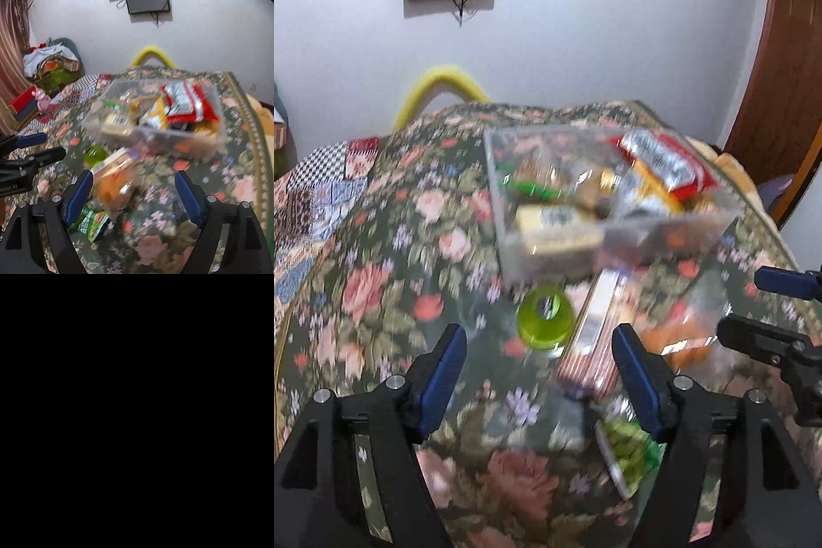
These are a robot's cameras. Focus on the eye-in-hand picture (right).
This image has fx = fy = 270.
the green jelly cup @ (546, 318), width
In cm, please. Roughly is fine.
My estimate is 4 centimetres.
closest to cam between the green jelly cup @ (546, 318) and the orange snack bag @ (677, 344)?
Pretty sure it's the orange snack bag.
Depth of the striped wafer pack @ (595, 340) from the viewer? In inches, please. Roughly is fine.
7 inches from the camera.
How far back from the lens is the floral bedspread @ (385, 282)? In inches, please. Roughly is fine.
Close to 9 inches.
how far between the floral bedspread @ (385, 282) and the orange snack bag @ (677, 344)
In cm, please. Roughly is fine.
25 centimetres
